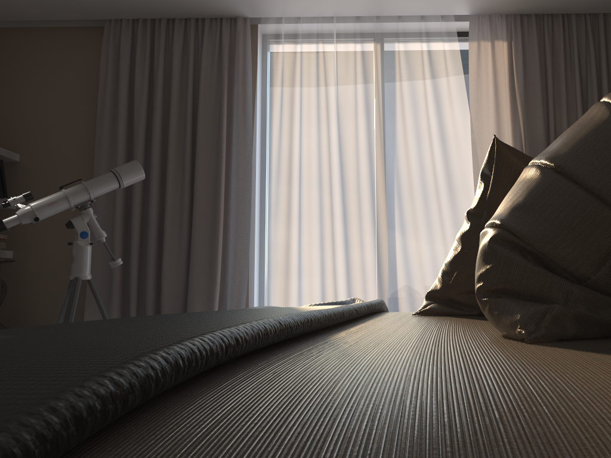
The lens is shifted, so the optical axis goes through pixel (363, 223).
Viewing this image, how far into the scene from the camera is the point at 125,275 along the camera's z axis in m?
3.35

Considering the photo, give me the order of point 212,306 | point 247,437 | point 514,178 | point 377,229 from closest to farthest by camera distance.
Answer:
point 247,437, point 514,178, point 212,306, point 377,229

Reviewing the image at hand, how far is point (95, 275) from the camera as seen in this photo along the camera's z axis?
332 cm

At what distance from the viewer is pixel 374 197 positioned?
342 cm

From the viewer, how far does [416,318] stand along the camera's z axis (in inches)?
44.5

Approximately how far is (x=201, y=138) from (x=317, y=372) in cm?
319

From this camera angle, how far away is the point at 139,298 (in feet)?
10.9

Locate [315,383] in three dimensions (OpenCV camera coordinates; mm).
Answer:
(-36, 120, 395)

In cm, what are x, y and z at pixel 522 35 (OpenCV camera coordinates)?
(108, -128, 357)

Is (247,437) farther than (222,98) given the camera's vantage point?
No

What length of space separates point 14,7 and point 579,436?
4207 mm

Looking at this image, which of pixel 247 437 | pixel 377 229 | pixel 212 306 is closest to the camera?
pixel 247 437

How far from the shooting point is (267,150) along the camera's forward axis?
3.48 meters

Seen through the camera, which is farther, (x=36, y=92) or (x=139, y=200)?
(x=36, y=92)

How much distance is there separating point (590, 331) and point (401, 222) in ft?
9.19

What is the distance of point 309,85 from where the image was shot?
3520mm

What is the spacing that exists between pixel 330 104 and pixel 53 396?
11.2 ft

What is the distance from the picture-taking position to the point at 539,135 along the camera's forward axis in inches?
134

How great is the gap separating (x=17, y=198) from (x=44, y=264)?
0.98 metres

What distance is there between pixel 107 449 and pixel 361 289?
3.06m

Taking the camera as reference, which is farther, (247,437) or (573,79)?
(573,79)

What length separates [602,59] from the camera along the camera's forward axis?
349cm

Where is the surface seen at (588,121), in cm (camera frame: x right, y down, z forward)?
(32, -15, 75)
